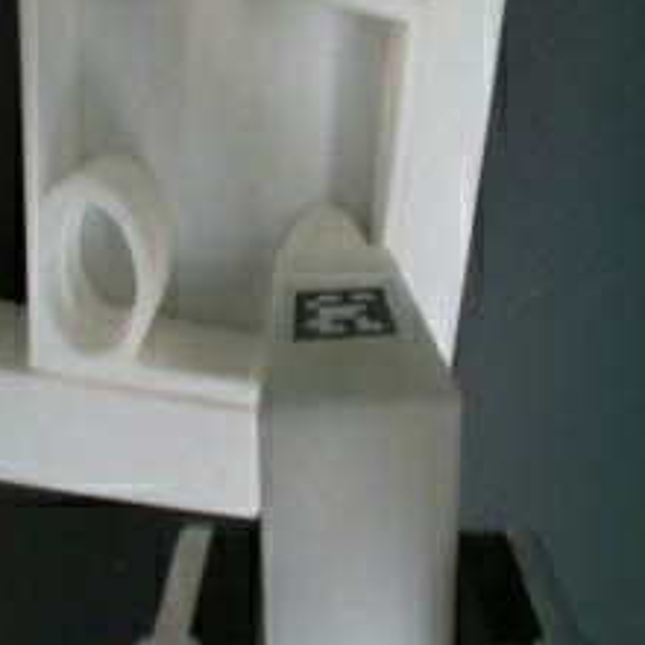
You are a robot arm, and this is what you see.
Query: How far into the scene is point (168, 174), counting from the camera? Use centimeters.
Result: It's about 15.1 centimeters away.
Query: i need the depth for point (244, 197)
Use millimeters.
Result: Roughly 154 millimeters from the viewpoint.
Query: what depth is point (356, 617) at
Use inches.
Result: Estimated at 2.8 inches.
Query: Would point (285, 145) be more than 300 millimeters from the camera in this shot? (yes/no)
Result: No
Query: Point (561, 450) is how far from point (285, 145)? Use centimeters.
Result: 12.8 centimeters or so.
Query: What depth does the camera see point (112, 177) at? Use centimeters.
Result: That's 13.3 centimeters.
